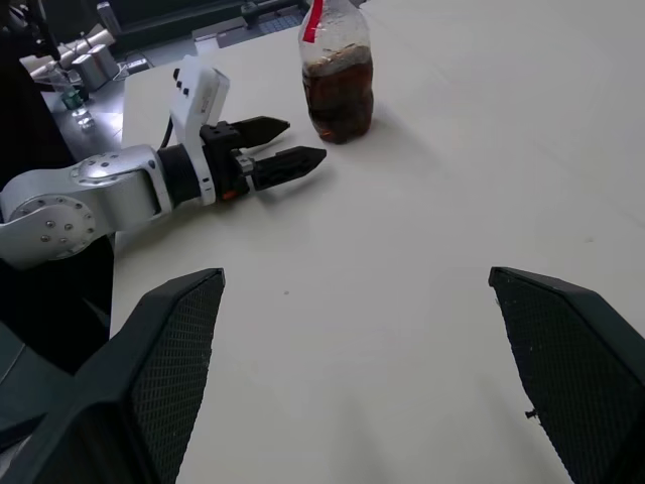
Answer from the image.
Question: Now determine: the spot at 545,378 or the spot at 360,17, which is farther from the camera?
Answer: The spot at 360,17.

Question: am i right that the spot at 540,361 is further from camera than the spot at 263,163
True or false?
Answer: False.

Question: Nearer to camera: the spot at 358,47, or the spot at 178,369?
Answer: The spot at 178,369.

Question: How far does the camera sit from the spot at 181,137?
Answer: 0.318 m.

Question: I'd like to know the distance between the spot at 263,163 and the spot at 181,137.
Answer: 0.070 m.

Question: How far is the spot at 178,369 away from the spot at 545,378?
Answer: 0.072 m.

